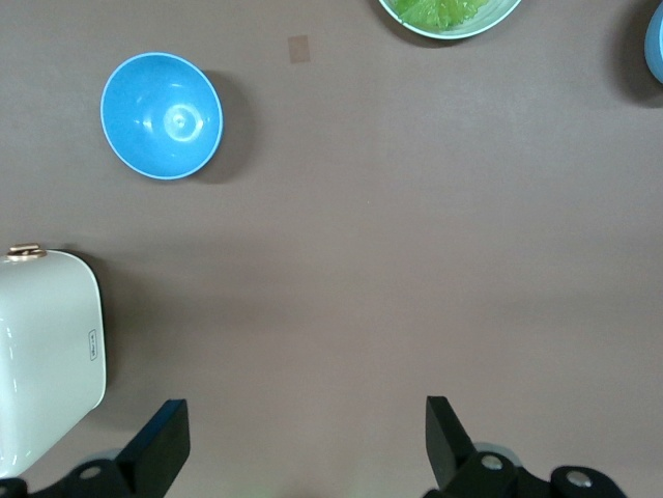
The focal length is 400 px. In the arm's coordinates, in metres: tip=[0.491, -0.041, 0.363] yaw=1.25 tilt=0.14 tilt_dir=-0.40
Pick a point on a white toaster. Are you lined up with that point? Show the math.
White toaster: pixel (52, 327)
Going straight down, the gripper lands at: (329, 236)
Error right in the picture ≈ -0.309 m
Error up in the picture ≈ -0.076 m
Picture right, in the arm's axes = (cos(yaw), sin(yaw)) = (cos(1.25), sin(1.25)) = (0.315, 0.949)
Picture up, in the arm's axes = (-sin(yaw), cos(yaw)) = (-0.949, 0.315)
Move = error right × picture right + error up × picture up = -0.309 × (0.315, 0.949) + (-0.076) × (-0.949, 0.315) = (-0.025, -0.317) m
Goal = tip + move = (0.491, -0.041) + (-0.025, -0.317) = (0.466, -0.358) m
Length of the move = √((-0.025)² + (-0.317)²) = 0.318 m
Lined up (within 0.02 m)? 0.318 ≥ 0.02, so no
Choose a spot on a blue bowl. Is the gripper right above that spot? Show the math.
Blue bowl: pixel (162, 114)
Going straight down, the gripper lands at: (329, 236)
Error right in the picture ≈ -0.195 m
Error up in the picture ≈ 0.155 m
Picture right, in the arm's axes = (cos(yaw), sin(yaw)) = (cos(1.25), sin(1.25)) = (0.315, 0.949)
Picture up, in the arm's axes = (-sin(yaw), cos(yaw)) = (-0.949, 0.315)
Move = error right × picture right + error up × picture up = -0.195 × (0.315, 0.949) + 0.155 × (-0.949, 0.315) = (-0.209, -0.136) m
Goal = tip + move = (0.491, -0.041) + (-0.209, -0.136) = (0.282, -0.177) m
Length of the move = √((-0.209)² + (-0.136)²) = 0.249 m
Lined up (within 0.02 m)? 0.249 ≥ 0.02, so no
